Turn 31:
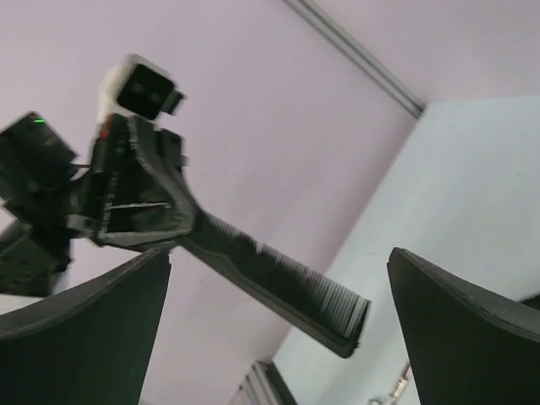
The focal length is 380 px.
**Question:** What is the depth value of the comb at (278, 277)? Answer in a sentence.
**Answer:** Relative to the camera, the comb at (278, 277) sits at a depth of 19.4 centimeters.

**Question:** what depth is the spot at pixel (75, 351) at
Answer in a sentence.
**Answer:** The distance between the lens and the spot at pixel (75, 351) is 8.3 centimeters.

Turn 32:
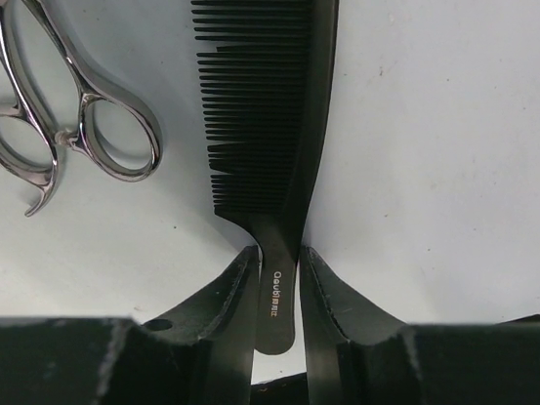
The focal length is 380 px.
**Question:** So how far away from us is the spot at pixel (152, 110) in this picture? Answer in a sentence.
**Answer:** The estimated depth of the spot at pixel (152, 110) from the camera is 11.4 centimeters.

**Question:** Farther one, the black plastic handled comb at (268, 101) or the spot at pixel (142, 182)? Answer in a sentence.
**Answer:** Ranking the black plastic handled comb at (268, 101) and the spot at pixel (142, 182) by depth, the farther comes out as the spot at pixel (142, 182).

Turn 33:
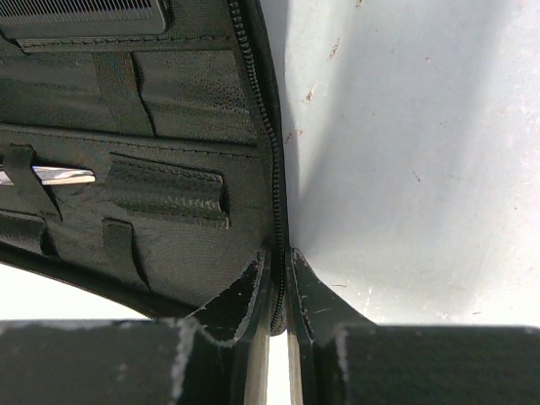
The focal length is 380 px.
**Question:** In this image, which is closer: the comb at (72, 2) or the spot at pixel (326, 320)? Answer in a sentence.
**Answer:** Between the comb at (72, 2) and the spot at pixel (326, 320), the one more in the foreground is the spot at pixel (326, 320).

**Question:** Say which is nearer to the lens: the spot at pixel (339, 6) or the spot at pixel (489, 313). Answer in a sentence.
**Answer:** Of the spot at pixel (489, 313) and the spot at pixel (339, 6), the one nearer the lens is the spot at pixel (339, 6).

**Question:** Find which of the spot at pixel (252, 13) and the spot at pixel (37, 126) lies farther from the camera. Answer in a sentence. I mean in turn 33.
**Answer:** Depth comparison of the spot at pixel (252, 13) and the spot at pixel (37, 126): the farther is the spot at pixel (37, 126).

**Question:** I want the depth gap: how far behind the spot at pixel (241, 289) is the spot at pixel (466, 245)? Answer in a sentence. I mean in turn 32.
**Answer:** With the spot at pixel (241, 289) set to zero depth, the spot at pixel (466, 245) sits at 4.2 centimeters.

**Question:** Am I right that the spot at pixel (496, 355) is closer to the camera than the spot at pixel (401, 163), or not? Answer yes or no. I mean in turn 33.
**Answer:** yes

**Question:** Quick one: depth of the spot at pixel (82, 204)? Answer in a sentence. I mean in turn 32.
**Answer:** The spot at pixel (82, 204) sits 13.9 centimeters from the camera.

